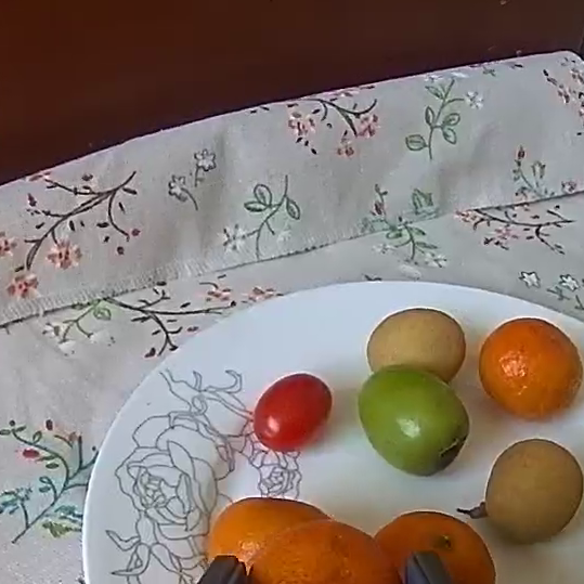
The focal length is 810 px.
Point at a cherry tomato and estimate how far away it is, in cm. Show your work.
Pixel: (293, 410)
Endpoints: (272, 449), (312, 375)
Size in the image = sqrt((312 - 272)**2 + (449 - 375)**2) = 84 px
Real size ~ 2.4 cm
Distance = focal length * real size / size in the image = 810 * 2.4 / 84 = 23.1 cm
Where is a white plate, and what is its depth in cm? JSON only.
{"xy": [158, 465], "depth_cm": 21.4}
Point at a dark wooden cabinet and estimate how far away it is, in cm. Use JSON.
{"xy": [138, 10], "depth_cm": 26.2}
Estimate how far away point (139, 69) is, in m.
0.279
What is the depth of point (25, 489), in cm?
21.7
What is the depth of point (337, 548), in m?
0.145
